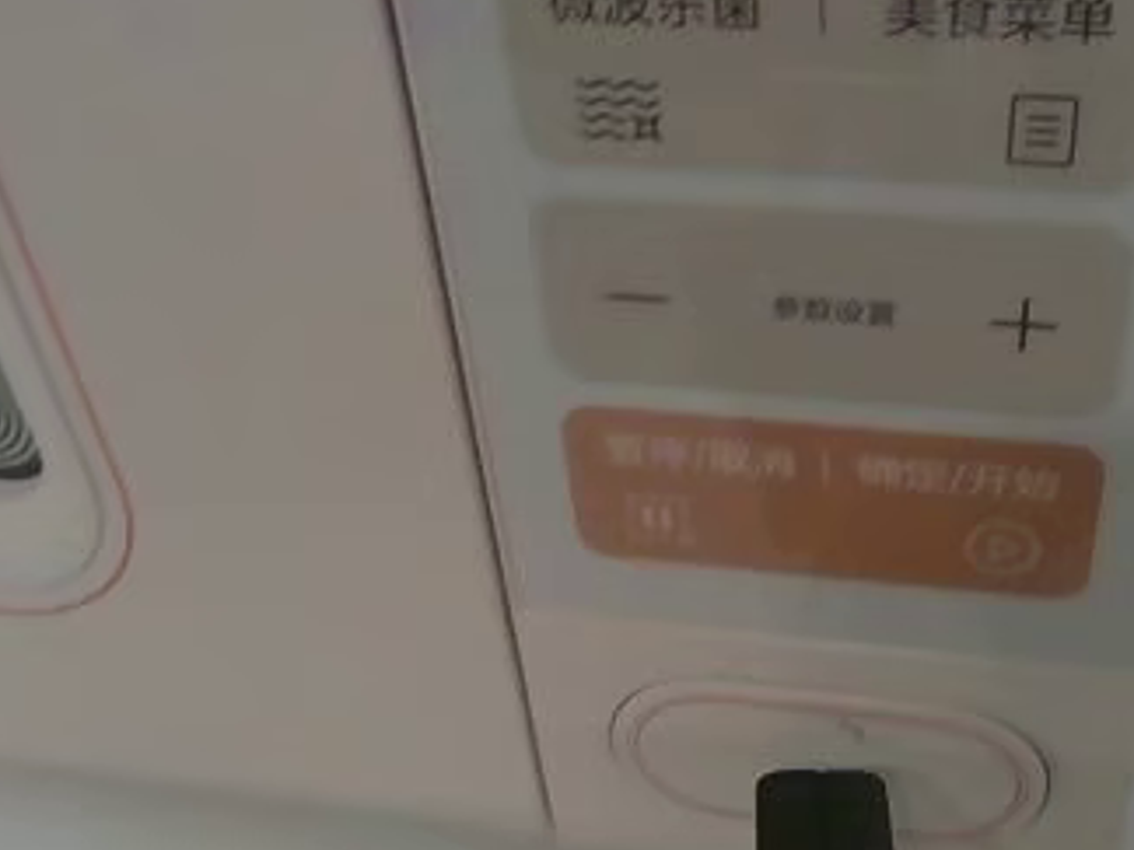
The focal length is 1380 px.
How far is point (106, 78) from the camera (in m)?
0.135
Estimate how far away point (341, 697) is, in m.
0.189
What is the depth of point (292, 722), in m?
0.194
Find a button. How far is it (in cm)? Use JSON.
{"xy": [967, 778], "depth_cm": 17.4}
